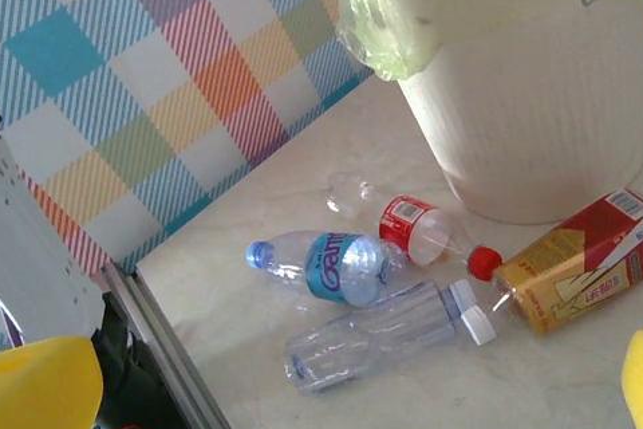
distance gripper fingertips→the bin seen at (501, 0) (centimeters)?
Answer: It measures 33.2 cm.
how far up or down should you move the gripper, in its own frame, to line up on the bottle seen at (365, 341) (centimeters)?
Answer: Move 29.3 cm down.
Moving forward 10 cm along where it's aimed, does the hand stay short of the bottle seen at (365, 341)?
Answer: yes
